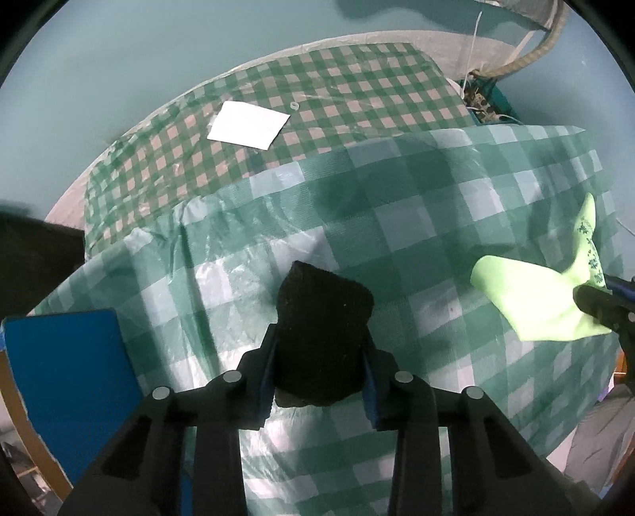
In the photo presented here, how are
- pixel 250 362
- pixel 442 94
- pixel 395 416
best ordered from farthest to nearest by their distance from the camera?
1. pixel 442 94
2. pixel 250 362
3. pixel 395 416

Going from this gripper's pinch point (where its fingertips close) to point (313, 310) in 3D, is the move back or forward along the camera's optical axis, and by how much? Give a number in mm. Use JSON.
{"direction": "back", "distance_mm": 33}

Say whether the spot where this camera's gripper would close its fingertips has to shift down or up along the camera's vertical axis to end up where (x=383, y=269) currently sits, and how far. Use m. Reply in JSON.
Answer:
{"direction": "up", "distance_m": 0.033}

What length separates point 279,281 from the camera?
0.486 ft

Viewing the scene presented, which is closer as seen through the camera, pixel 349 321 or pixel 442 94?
pixel 349 321

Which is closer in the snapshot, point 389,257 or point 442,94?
point 389,257

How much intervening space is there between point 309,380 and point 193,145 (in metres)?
0.64

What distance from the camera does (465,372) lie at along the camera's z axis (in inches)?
5.52

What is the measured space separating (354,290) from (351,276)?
0.138 ft

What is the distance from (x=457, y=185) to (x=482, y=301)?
8.5cm

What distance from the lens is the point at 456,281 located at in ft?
0.47

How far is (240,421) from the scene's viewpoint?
0.06 metres

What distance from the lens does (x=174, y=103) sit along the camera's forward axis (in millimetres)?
467

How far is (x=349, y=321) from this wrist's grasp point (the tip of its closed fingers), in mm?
38

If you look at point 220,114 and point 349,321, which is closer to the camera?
point 349,321

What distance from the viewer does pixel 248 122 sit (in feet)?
1.60

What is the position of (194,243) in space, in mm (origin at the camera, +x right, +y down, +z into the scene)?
(-83, -16, 150)

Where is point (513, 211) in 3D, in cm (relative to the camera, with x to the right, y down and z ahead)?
(15.9, -4.5, 14.5)

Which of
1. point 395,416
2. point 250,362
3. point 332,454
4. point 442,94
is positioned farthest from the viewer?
point 442,94

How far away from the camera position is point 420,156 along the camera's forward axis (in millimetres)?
149

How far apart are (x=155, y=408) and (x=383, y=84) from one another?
729 millimetres

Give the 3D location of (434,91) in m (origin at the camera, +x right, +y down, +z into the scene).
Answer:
(0.323, -0.479, 0.478)

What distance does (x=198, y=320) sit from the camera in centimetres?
14.8

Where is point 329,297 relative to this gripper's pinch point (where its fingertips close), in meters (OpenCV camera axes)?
(0.006, -0.022, -0.030)

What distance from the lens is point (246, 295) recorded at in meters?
0.15

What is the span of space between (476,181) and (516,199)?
0.04 meters

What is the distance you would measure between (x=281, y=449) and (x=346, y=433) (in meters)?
0.05
